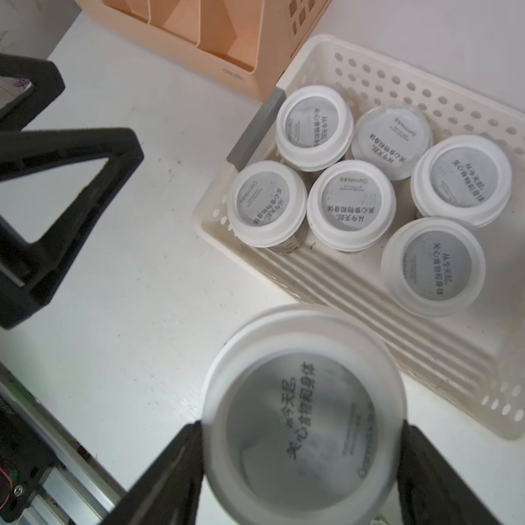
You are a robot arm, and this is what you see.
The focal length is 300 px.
Query: If I'm looking through this camera, how far away is the yogurt cup @ (434, 267)? Report lengths in inches.
Result: 9.1 inches, roughly.
Query: Does the yogurt cup @ (434, 267) stretch wider than 5 inches?
Result: No
